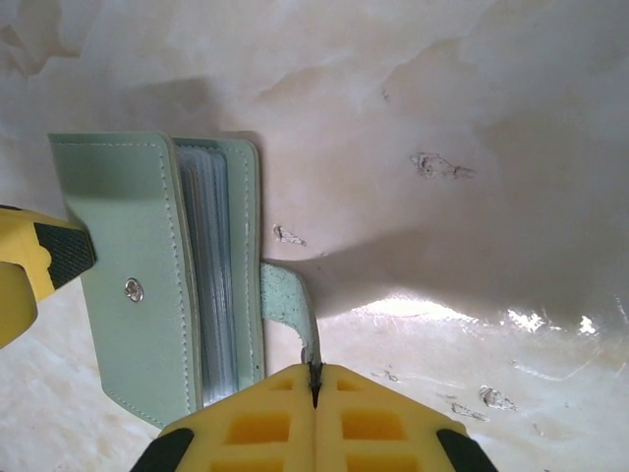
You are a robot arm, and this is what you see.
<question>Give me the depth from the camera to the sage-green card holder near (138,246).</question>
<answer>roughly 12.3 centimetres</answer>
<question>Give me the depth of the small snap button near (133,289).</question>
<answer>roughly 13.0 centimetres</answer>
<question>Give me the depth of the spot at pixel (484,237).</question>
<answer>roughly 10.3 centimetres</answer>
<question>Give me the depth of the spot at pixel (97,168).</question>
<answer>roughly 12.2 centimetres</answer>
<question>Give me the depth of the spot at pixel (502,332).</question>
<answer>roughly 10.9 centimetres</answer>
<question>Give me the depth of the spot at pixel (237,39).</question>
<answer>roughly 11.6 centimetres</answer>
